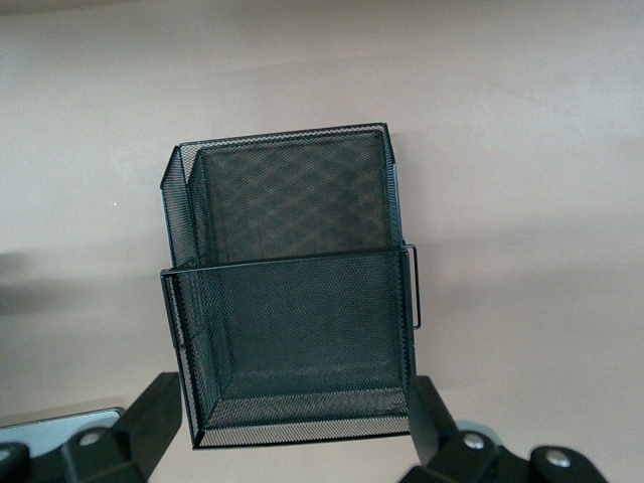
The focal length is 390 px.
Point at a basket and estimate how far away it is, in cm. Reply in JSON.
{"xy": [287, 287], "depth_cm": 54.2}
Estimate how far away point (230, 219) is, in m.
0.534
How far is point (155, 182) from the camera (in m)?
0.533
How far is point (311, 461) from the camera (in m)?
0.587
